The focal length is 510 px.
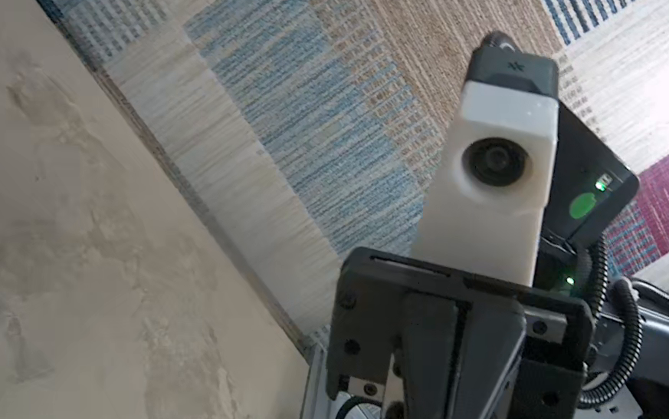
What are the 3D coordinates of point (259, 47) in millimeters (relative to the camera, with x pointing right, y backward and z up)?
(-89, -669, 191)

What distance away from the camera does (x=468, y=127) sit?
15.4 centimetres

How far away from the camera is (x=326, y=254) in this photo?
74.0 centimetres

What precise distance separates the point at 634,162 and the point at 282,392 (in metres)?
0.536

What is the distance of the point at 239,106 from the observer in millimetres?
694

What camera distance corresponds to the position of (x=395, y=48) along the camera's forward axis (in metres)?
0.648

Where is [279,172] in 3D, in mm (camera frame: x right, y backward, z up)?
(-69, -713, 48)

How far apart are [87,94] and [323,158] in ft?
0.888

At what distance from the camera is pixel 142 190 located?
0.599m

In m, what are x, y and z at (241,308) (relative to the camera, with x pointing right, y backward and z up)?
(-0.105, -0.646, -0.109)

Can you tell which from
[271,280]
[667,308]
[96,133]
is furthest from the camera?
[271,280]

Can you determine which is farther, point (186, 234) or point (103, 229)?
point (186, 234)

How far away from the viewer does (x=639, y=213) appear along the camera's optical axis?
2.196ft

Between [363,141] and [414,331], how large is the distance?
1.735 ft

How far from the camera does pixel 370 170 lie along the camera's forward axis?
697 mm

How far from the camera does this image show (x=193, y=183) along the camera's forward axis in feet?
2.396

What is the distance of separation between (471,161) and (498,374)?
0.065m

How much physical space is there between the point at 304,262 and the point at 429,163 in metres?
0.220

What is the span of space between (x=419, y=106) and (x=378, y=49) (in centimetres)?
8.5

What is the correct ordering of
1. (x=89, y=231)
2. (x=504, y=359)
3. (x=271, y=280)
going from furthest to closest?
1. (x=271, y=280)
2. (x=89, y=231)
3. (x=504, y=359)

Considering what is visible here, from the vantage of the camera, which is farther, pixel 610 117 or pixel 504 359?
pixel 610 117

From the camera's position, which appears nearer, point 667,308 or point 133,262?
point 667,308

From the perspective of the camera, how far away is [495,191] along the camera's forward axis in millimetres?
166
